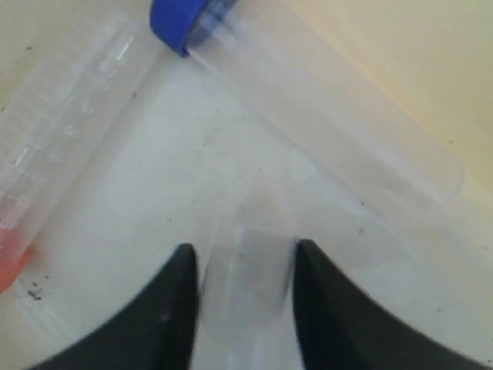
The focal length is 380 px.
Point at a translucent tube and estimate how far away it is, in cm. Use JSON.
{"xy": [252, 42], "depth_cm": 12.8}
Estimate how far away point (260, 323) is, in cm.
14.1
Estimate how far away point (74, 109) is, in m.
0.130
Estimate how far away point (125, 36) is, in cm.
12.7
